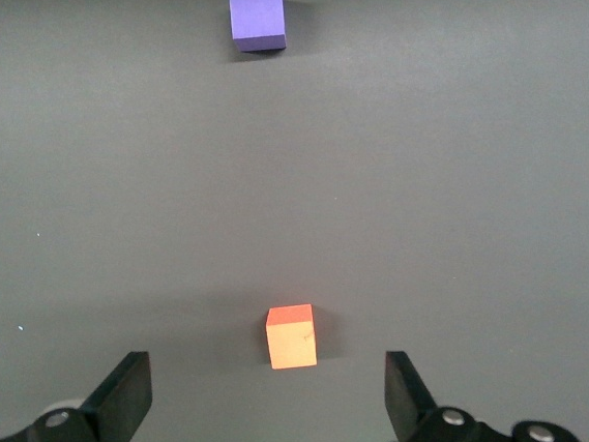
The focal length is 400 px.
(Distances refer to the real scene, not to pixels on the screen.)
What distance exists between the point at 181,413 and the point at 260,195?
1.194 feet

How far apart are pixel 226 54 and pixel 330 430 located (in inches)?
22.33

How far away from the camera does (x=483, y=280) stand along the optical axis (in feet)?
1.860

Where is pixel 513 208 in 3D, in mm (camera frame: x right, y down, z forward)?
(299, -17, 549)

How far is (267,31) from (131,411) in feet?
1.426

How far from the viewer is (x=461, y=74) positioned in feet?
1.710

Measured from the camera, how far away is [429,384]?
1.955ft

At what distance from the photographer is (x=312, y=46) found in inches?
20.43

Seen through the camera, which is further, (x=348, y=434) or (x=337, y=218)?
(x=348, y=434)

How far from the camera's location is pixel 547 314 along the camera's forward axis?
57.3 centimetres

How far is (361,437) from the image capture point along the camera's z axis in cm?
61.4

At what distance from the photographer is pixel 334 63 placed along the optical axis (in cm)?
52.2

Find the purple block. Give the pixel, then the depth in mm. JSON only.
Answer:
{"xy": [257, 13], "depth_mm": 460}

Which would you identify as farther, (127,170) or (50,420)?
(127,170)

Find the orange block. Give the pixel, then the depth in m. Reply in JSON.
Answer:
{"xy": [291, 336], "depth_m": 0.524}

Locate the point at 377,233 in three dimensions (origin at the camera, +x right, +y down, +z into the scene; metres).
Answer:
(0.115, 0.017, 0.559)

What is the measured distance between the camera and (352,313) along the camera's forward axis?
0.580 meters

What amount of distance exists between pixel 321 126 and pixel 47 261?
0.442 m

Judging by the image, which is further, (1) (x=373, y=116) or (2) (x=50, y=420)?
(1) (x=373, y=116)
